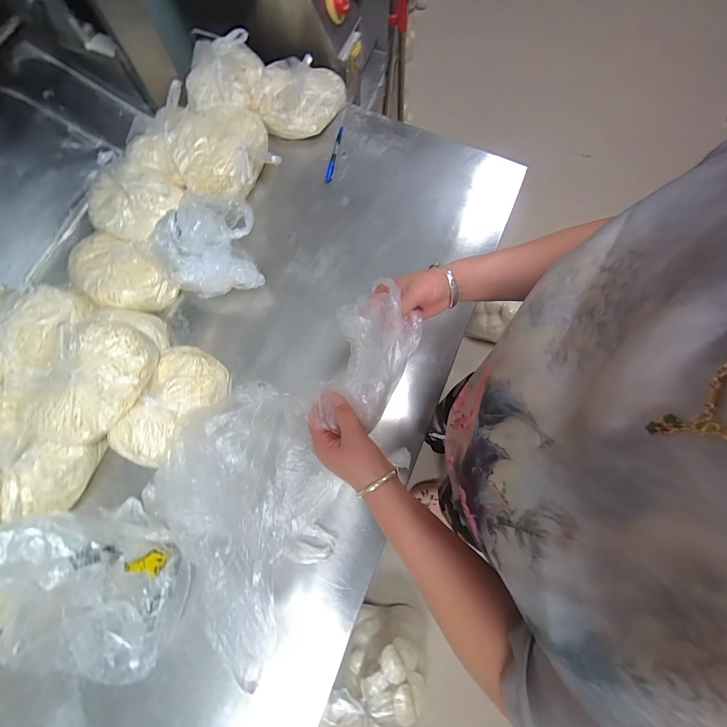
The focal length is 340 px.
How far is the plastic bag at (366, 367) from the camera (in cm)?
38.2
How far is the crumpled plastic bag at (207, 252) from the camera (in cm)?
64.2
